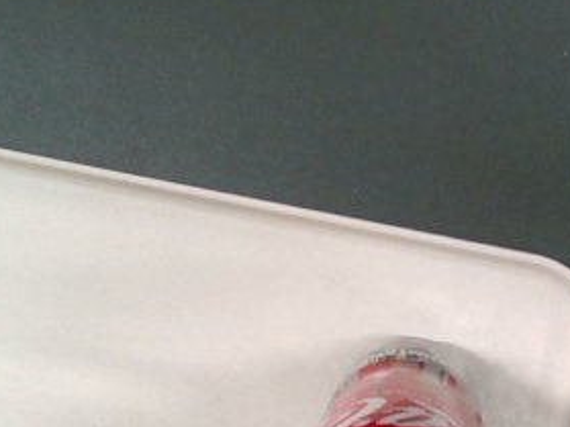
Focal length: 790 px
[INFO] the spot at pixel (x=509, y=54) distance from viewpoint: 29 centimetres.
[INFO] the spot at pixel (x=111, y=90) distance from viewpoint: 33 centimetres.
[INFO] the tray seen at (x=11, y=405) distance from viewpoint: 33 centimetres.
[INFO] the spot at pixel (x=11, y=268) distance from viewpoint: 33 centimetres.
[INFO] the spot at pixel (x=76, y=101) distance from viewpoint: 33 centimetres.
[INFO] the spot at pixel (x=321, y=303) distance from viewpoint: 30 centimetres.
